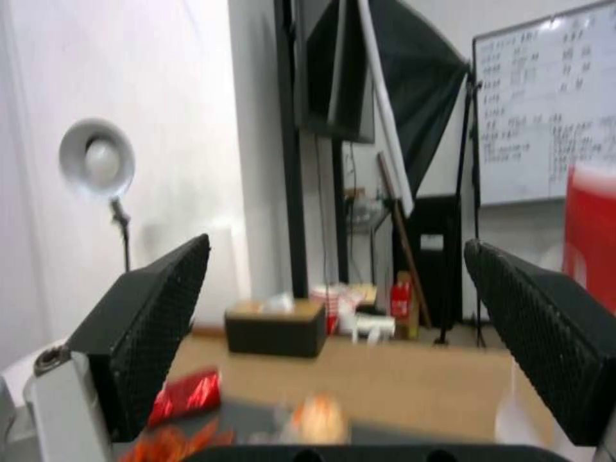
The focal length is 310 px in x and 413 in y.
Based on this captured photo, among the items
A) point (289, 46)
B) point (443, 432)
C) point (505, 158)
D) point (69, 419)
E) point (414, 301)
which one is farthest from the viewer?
point (414, 301)

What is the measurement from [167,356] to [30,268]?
4.716 ft

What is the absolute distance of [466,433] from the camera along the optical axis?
47.1cm

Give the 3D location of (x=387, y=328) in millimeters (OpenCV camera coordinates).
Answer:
(298, 277, 1187)

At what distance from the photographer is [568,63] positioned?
1.976 m

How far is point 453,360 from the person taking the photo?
649 mm

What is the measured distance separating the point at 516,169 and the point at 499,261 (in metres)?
2.469

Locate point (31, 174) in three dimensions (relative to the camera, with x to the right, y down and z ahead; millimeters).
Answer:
(-979, -148, 1094)

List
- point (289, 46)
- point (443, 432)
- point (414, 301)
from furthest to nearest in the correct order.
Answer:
point (414, 301)
point (289, 46)
point (443, 432)

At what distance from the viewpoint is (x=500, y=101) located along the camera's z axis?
2128 millimetres

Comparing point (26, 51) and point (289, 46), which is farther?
point (26, 51)

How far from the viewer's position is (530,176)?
2.109 metres

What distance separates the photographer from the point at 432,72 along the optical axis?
3.927 feet

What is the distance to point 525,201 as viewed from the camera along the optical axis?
2.135 m

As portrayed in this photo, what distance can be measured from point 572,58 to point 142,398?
2680mm

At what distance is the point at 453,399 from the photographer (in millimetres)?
543

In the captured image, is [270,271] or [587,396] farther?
[270,271]

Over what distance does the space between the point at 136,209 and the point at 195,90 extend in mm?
341

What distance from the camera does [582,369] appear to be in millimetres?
69

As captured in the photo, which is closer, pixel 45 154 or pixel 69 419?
pixel 69 419

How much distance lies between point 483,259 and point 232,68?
2.578 feet

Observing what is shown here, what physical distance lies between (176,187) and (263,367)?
0.465 m

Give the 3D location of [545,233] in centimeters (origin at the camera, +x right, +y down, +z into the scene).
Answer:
(173.7, 1.6, 229.4)
